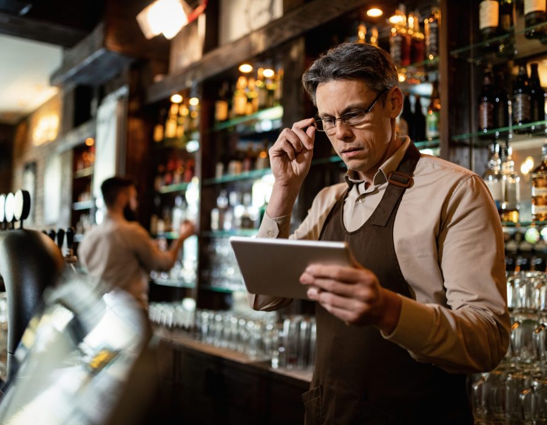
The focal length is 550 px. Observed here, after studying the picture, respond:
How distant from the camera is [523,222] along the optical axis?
2.39 meters

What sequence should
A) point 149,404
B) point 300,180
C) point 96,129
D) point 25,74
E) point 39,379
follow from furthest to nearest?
point 25,74, point 96,129, point 300,180, point 39,379, point 149,404

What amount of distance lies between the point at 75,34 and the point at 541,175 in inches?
176

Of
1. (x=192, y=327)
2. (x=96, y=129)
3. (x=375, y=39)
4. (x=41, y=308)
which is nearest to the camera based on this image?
(x=41, y=308)

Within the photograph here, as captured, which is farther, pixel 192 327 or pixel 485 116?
pixel 192 327

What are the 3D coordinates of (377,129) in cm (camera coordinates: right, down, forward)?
(29, -24, 157)

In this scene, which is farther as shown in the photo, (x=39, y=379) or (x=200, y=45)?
(x=200, y=45)

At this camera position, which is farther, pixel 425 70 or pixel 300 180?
pixel 425 70

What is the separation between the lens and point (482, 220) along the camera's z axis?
1318 mm

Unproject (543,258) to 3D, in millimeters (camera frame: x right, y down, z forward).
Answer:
(1302, 225, 2672)

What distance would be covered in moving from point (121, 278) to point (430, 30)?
2567 mm

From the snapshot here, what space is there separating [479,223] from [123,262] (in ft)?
9.98

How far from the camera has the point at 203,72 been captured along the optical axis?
4258 millimetres

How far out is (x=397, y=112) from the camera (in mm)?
1633

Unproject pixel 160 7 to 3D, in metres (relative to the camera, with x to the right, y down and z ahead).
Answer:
(-0.77, -1.39, 3.76)

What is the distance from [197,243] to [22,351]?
312 cm

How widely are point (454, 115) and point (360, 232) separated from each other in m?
1.26

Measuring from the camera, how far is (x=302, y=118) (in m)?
3.29

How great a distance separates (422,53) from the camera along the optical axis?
2.96 meters

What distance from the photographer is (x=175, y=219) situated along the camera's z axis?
5.00 metres

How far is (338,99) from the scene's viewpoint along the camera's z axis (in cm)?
156

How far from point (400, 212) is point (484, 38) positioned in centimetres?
146

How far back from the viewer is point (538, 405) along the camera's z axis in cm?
200
